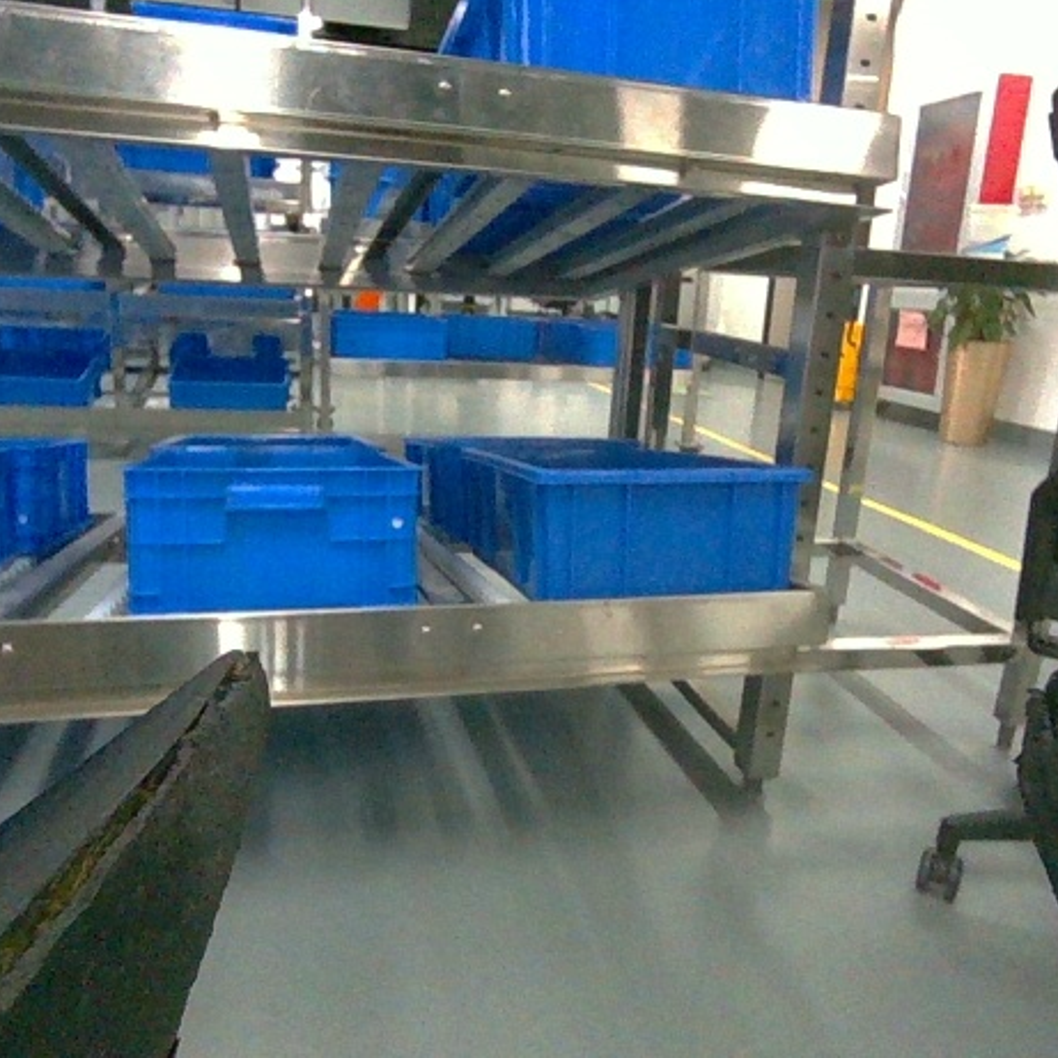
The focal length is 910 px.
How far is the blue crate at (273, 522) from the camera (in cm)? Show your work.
Physical span ~ 30.2 cm
Endpoints: (129, 527), (414, 519)
Span in pixels = sqrt((414 - 129)**2 + (527 - 519)**2) = 285 px
Distance = focal length * physical span / span in pixels = 910 * 30.2 / 285 = 96.4 cm
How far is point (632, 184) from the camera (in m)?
0.95
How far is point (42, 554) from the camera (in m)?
1.45
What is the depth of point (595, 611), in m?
1.06
